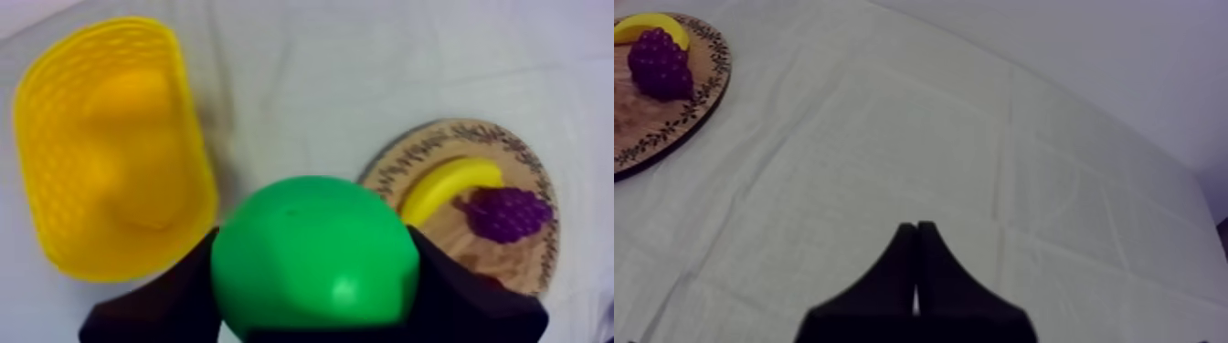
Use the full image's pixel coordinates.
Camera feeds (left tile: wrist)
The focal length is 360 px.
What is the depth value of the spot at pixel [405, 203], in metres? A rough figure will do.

Around 0.39 m.

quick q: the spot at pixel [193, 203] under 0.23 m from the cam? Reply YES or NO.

NO

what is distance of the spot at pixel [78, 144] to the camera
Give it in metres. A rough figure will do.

It's 0.35 m away.

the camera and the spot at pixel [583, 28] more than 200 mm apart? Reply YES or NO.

YES

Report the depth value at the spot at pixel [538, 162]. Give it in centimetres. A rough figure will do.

Depth: 41 cm.

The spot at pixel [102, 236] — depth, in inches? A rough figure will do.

Around 14 in.

